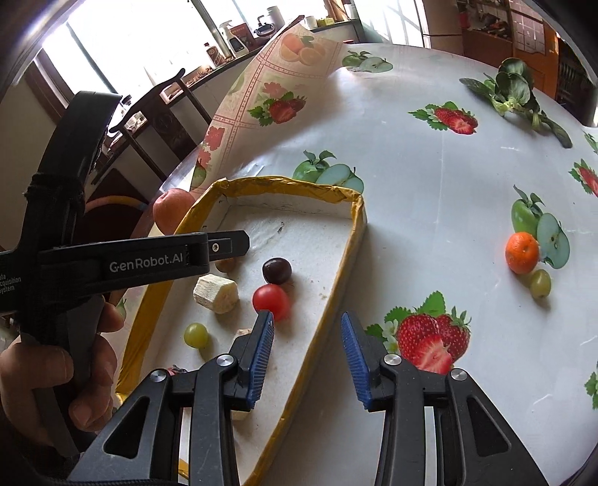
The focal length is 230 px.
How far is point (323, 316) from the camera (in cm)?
14.2
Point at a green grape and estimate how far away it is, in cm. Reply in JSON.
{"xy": [196, 336], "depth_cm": 19.3}
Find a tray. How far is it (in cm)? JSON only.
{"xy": [312, 225], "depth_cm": 23.1}
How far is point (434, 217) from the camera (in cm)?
18.9
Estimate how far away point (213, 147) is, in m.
0.32
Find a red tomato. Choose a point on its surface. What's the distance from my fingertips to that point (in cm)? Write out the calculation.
Where the fingertips would meet: pixel (307, 320), depth ~ 12.9 cm
Red tomato: pixel (271, 297), depth ~ 18.1 cm
Ahead = object depth - fingertip depth = 18.1 - 12.9 = 5.2 cm
Right of the fingertips ~ -2.8 cm
Down from the fingertips ~ -0.4 cm
Total distance = sqrt(ahead**2 + right**2 + down**2) = sqrt(5.2**2 + (-2.8)**2 + (-0.4)**2) = 5.9 cm
